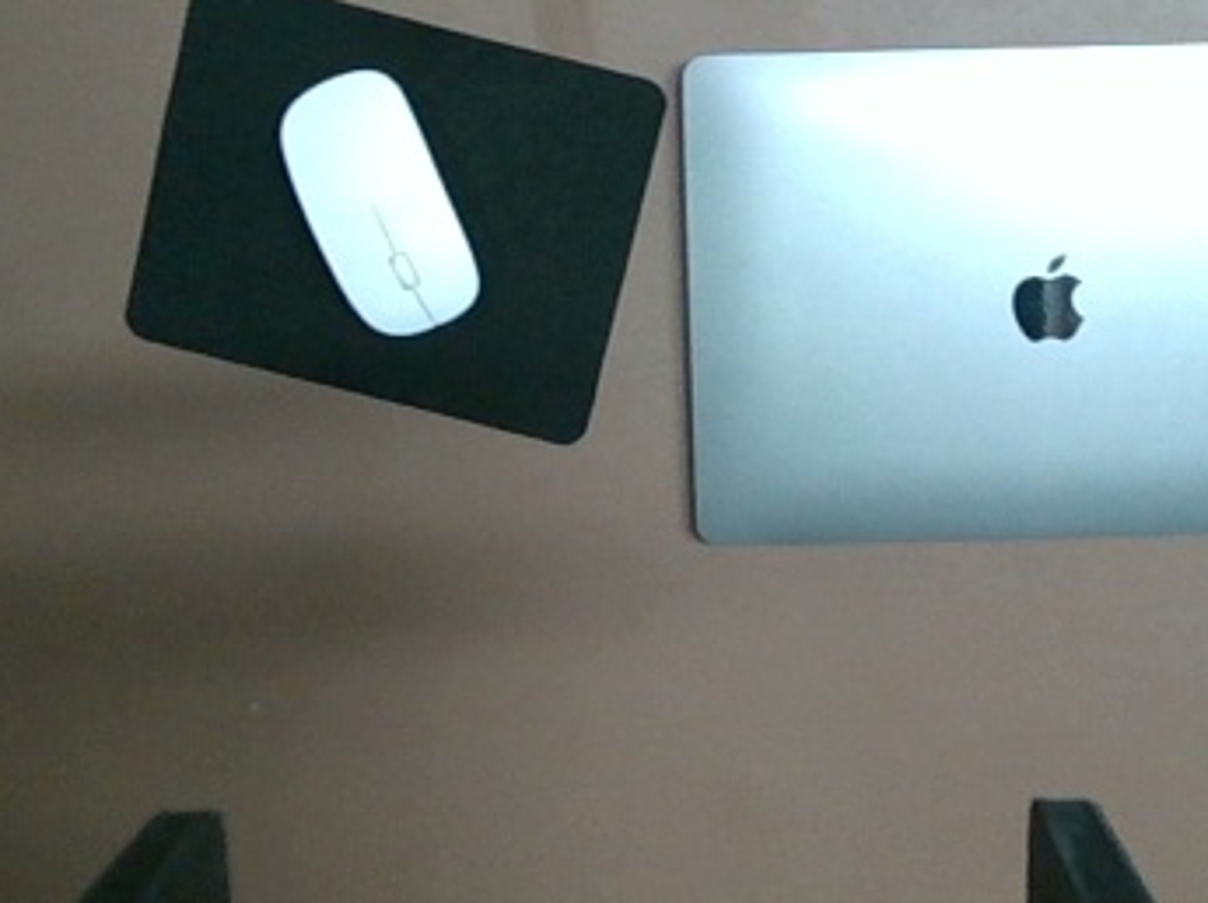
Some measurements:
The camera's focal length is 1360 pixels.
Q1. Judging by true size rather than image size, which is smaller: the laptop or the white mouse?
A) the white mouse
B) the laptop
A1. A)

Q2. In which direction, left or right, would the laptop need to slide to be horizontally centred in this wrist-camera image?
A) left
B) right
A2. A)

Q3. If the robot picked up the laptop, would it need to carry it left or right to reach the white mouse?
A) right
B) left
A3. B)

